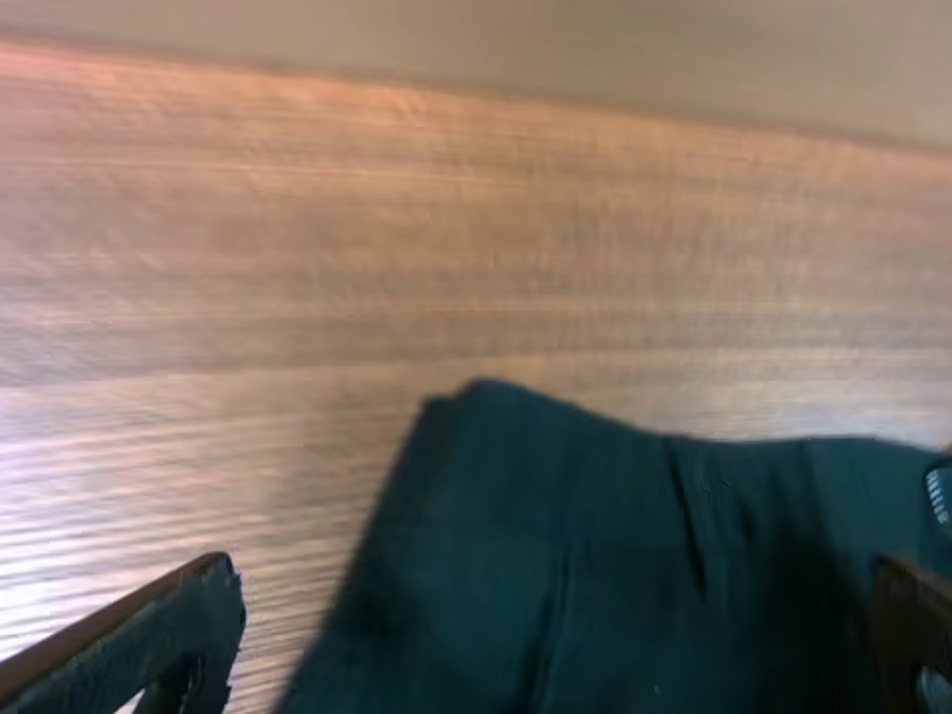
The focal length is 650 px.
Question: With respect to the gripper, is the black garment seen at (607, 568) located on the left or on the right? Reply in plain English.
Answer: Right!

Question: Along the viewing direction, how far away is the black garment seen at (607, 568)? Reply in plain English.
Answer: Estimated at 19.0 centimeters.

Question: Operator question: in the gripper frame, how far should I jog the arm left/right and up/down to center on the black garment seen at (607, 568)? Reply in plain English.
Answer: You'd move 1.5 centimeters right and 6.7 centimeters down.

